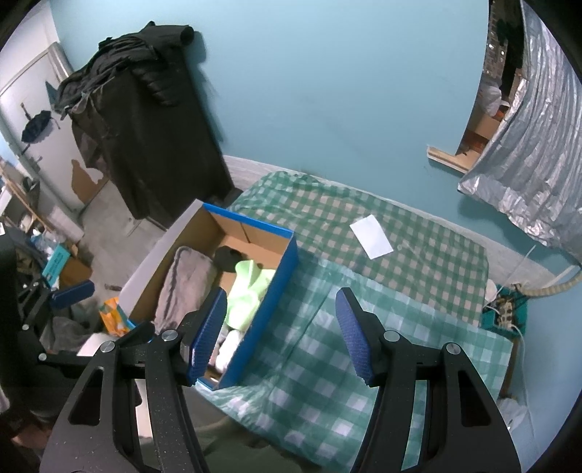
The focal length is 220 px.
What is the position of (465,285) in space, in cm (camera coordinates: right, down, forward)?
(75.7, 20.6, 67.7)

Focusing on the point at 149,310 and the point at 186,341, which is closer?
the point at 186,341

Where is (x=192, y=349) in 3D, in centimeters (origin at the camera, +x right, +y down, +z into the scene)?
(-3.4, 4.3, 7.2)

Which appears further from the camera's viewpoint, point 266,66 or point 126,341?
point 266,66

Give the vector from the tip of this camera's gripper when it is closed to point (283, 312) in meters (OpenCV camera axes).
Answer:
(0.003, 0.119, 0.305)

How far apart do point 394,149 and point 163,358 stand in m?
0.851

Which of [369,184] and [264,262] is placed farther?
[369,184]

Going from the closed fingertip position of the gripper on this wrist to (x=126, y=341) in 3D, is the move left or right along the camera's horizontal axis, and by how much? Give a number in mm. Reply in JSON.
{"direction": "left", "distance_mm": 110}

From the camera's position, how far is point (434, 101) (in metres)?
0.465

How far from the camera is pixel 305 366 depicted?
1.208 ft

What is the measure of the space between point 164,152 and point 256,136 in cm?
43.4

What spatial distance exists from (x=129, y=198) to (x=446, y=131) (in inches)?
54.50

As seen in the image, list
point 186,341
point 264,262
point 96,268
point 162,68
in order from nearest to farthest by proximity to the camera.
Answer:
point 186,341 < point 264,262 < point 162,68 < point 96,268

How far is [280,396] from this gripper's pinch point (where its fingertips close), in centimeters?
33.6

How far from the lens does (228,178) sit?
1.355 m

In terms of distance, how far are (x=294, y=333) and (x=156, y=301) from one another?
293 millimetres

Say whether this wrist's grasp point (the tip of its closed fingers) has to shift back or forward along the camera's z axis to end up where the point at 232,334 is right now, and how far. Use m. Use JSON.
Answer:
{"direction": "forward", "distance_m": 0.251}

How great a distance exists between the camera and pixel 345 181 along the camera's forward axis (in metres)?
0.951

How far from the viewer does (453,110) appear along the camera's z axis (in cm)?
44.8

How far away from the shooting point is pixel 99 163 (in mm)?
988

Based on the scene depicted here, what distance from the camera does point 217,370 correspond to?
35.4 centimetres

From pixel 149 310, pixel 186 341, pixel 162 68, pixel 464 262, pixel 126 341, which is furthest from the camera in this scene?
pixel 464 262

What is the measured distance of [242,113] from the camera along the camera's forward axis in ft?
2.927

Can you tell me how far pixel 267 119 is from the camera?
2.835 ft

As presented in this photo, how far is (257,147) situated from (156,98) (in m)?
0.545

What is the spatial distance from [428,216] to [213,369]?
966 mm

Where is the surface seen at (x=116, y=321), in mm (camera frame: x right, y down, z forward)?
(-928, 484, 933)
